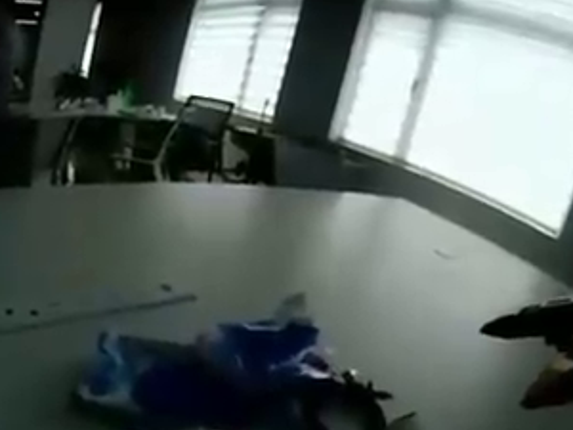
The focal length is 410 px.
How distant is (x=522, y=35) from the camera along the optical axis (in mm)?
1987

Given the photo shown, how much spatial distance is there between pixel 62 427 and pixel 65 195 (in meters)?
0.682

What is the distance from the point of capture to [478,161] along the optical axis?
2268 mm

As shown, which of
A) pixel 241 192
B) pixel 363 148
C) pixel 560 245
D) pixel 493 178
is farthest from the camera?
pixel 363 148

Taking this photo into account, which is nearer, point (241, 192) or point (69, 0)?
point (241, 192)

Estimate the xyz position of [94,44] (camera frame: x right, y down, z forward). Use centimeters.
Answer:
(-239.5, -229.7, 448.7)

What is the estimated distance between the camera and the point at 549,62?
188.0 centimetres

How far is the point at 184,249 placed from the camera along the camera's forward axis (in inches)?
27.29

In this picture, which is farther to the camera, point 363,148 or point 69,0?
point 69,0

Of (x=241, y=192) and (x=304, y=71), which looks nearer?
(x=241, y=192)

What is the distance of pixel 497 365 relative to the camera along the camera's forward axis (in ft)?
1.785

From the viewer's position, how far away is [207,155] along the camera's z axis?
9.916ft

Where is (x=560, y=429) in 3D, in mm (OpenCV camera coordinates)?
(392, 276, 413)

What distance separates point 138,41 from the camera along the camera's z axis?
15.811 ft

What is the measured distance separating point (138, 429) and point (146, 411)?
0.021 m

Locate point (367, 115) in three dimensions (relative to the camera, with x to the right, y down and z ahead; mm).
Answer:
(593, -751, 2914)

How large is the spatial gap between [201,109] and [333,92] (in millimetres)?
1046

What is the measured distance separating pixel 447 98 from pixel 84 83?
11.449 ft

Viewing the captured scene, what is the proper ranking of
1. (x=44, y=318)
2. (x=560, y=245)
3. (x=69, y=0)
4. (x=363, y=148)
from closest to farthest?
(x=44, y=318) → (x=560, y=245) → (x=363, y=148) → (x=69, y=0)

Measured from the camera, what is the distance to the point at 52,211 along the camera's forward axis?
29.05 inches

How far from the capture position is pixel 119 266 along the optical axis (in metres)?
0.580

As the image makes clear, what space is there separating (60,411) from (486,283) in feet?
3.084

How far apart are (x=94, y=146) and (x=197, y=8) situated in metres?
2.317
